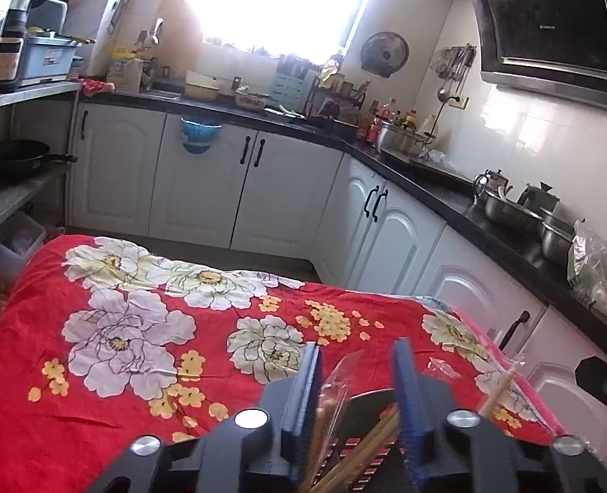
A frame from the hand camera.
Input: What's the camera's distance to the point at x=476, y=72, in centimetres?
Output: That's 154.9 centimetres.
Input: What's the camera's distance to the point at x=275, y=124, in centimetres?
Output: That's 146.6 centimetres.
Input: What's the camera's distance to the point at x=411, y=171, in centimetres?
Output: That's 119.8 centimetres.
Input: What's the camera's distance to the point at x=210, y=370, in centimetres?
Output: That's 36.2 centimetres.
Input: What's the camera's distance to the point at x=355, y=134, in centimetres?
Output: That's 187.2 centimetres.
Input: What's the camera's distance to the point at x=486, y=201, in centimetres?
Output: That's 85.9 centimetres.
